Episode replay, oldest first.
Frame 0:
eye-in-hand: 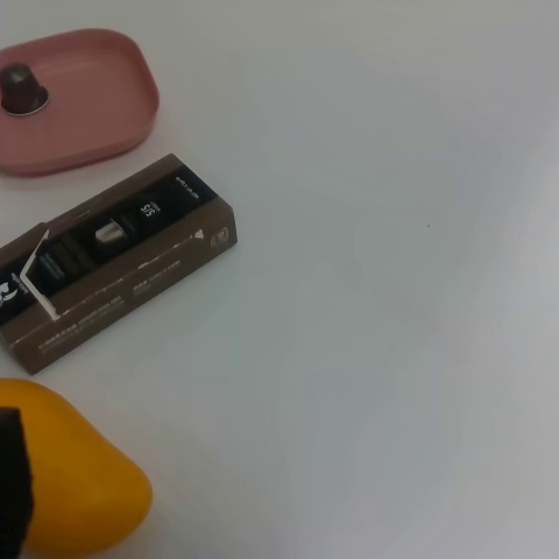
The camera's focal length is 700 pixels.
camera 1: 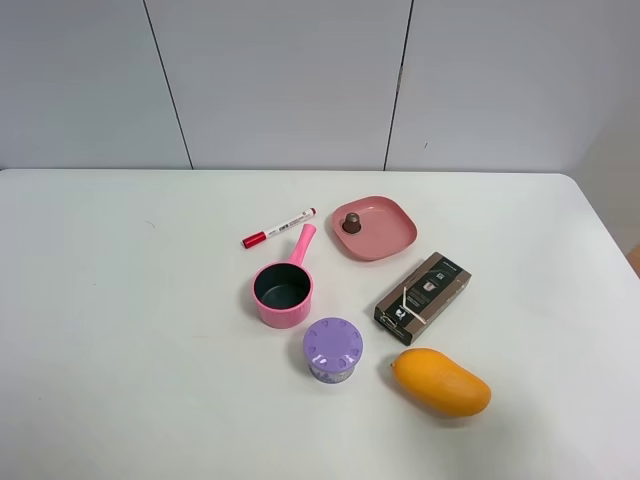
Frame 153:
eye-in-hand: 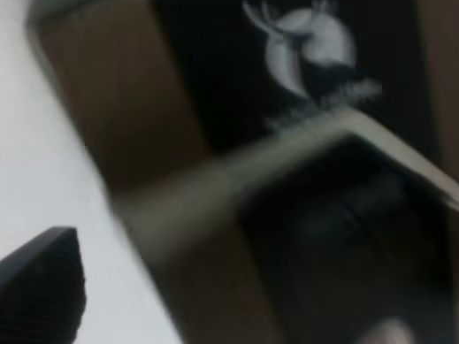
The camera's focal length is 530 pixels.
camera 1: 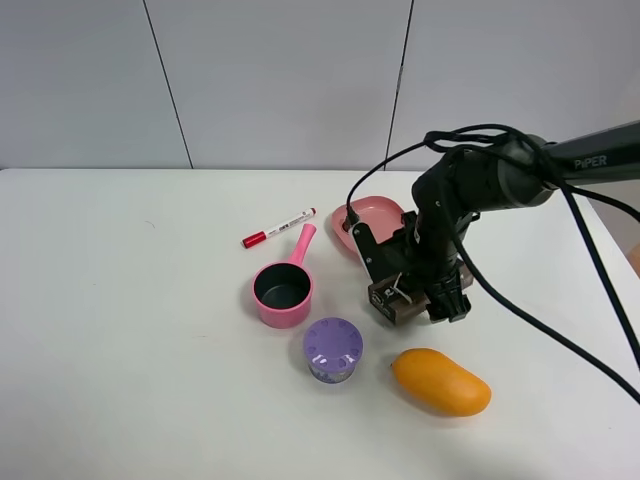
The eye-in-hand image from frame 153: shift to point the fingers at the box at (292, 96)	left 0.003 metres, up 0.042 metres
